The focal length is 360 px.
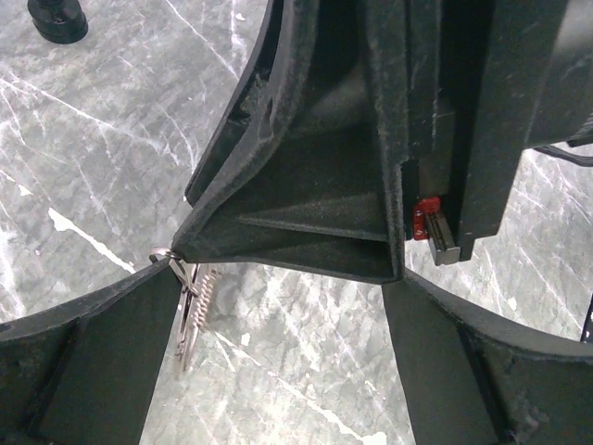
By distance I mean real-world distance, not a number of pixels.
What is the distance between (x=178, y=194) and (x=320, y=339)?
0.532 ft

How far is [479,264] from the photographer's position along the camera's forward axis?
1.099 ft

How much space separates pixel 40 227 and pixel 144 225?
0.236ft

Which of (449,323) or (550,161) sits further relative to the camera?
(550,161)

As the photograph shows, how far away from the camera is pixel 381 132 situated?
0.068 m

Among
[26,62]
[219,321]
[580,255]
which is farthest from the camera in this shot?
[580,255]

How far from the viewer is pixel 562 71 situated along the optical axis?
0.226ft

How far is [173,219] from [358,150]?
228 mm

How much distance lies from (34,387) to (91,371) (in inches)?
0.66

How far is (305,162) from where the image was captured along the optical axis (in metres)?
0.093

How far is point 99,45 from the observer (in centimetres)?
32.4

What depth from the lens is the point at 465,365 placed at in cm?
8.2

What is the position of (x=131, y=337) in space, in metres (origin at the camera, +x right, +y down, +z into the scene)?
(-0.049, 0.034, 0.108)

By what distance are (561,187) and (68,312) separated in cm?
46.3

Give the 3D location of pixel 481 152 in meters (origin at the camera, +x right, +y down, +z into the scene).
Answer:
(0.038, -0.015, 0.073)

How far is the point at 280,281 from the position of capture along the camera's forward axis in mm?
290

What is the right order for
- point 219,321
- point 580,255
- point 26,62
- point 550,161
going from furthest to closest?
point 550,161
point 580,255
point 26,62
point 219,321

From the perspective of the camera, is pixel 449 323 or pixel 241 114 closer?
pixel 449 323

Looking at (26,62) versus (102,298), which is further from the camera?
(26,62)

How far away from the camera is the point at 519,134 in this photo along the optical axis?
6.9 cm

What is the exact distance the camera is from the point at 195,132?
0.317 metres

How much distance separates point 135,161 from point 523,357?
29.9 centimetres

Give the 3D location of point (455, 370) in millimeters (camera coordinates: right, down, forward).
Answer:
(39, 35, 87)
